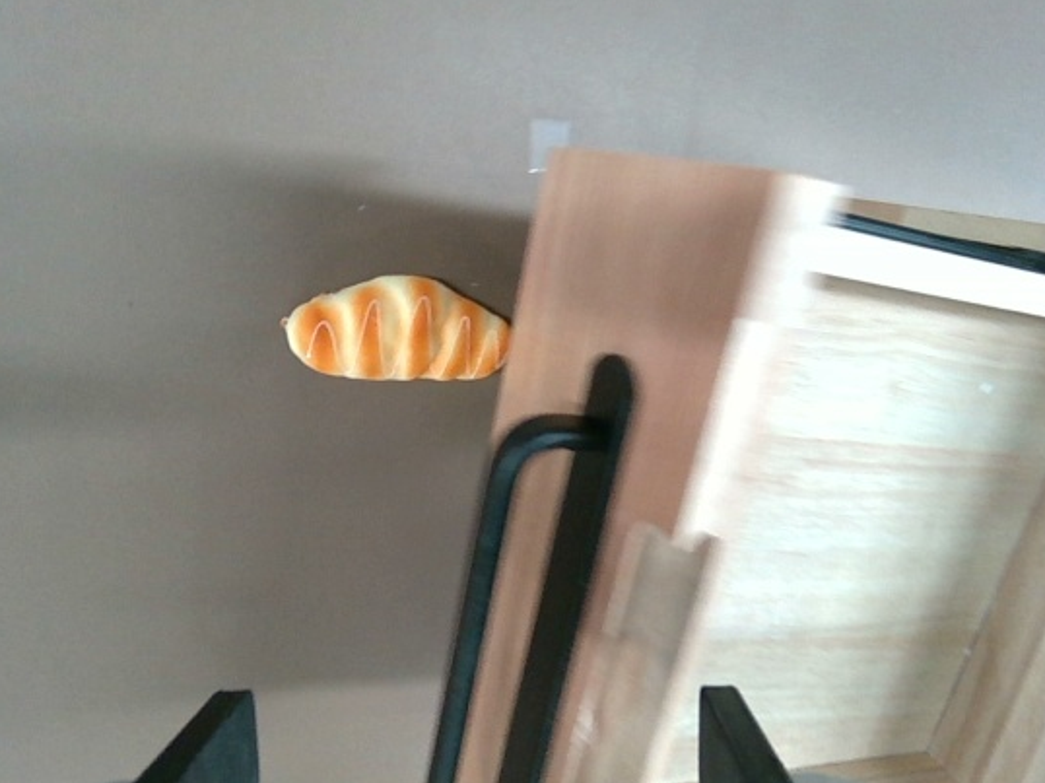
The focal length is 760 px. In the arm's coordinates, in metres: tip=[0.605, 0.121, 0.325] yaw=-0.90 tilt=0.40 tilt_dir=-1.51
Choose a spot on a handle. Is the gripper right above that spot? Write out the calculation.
Handle: at (533, 626)
Spot straight below the gripper: (330, 328)
Offset right in the picture ≈ 0.036 m
Offset up in the picture ≈ -0.045 m
Picture right, in the arm's axes = (cos(yaw), sin(yaw)) = (cos(-0.90), sin(-0.90)) = (0.622, -0.783)
Picture up, in the arm's axes = (-sin(yaw), cos(yaw)) = (0.783, 0.622)
Move = offset right × picture right + offset up × picture up = 0.036 × (0.622, -0.783) + (-0.045) × (0.783, 0.622) = (-0.013, -0.056) m
Target = tip + move = (0.605, 0.121) + (-0.013, -0.056) = (0.592, 0.065) m
Length of the move = √((-0.013)² + (-0.056)²) = 0.057 m
Lined up (within 0.02 m)? 0.057 ≥ 0.02, so no
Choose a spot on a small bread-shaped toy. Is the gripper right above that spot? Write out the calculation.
Small bread-shaped toy: at (397, 327)
Spot straight below the gripper: (330, 328)
Offset right in the picture ≈ 0.036 m
Offset up in the picture ≈ -0.002 m
Picture right, in the arm's axes = (cos(yaw), sin(yaw)) = (cos(-0.90), sin(-0.90)) = (0.622, -0.783)
Picture up, in the arm's axes = (-sin(yaw), cos(yaw)) = (0.783, 0.622)
Move = offset right × picture right + offset up × picture up = 0.036 × (0.622, -0.783) + (-0.002) × (0.783, 0.622) = (0.021, -0.029) m
Target = tip + move = (0.605, 0.121) + (0.021, -0.029) = (0.626, 0.092) m
Length of the move = √(0.021² + (-0.029)²) = 0.036 m
Lined up (within 0.02 m)? 0.036 ≥ 0.02, so no
